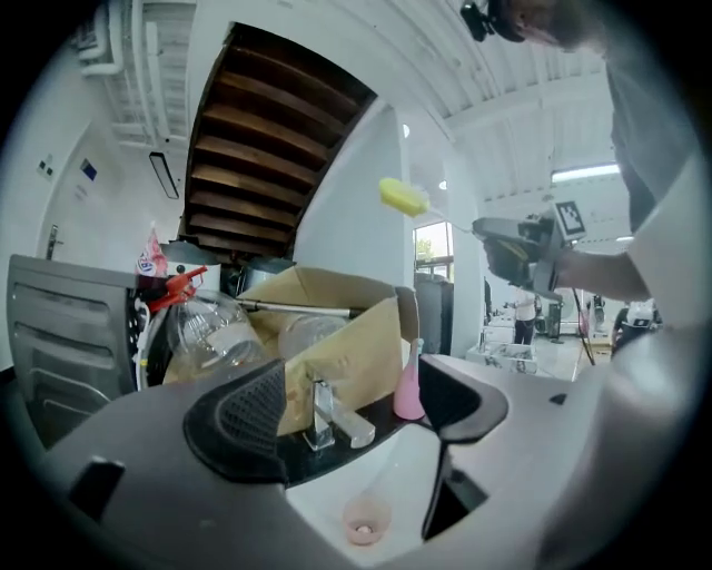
<question>Looking at this photo, is the faucet at (333, 414) or the pink cup at (407, 384) farther from where the picture was taken?
1. the faucet 2. the pink cup</question>
<answer>2.</answer>
<question>What's the camera depth reading for pixel (375, 183)?
1. 84.7 in 2. 43.5 in 3. 22.4 in 4. 11.5 in</question>
<answer>2.</answer>
<question>does pixel (238, 176) sit further than 20 in away from the lens
1. No 2. Yes</question>
<answer>2.</answer>
<question>Verify: pixel (447, 161) has smaller depth from the camera than pixel (263, 157).
1. No 2. Yes</question>
<answer>1.</answer>
<question>How far is the pink cup at (407, 384) to pixel (409, 298)?
1. 8.1 in 2. 5.3 in 3. 3.5 in 4. 2.3 in</question>
<answer>1.</answer>
